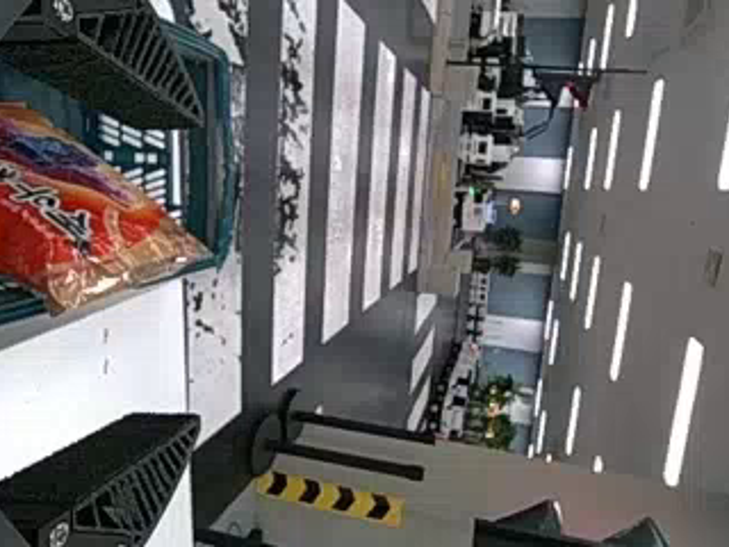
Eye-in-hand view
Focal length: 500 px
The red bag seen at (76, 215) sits 0.3m from the camera.
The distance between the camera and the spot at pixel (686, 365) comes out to 3.8m.
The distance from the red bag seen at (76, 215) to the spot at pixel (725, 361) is 3.9m.
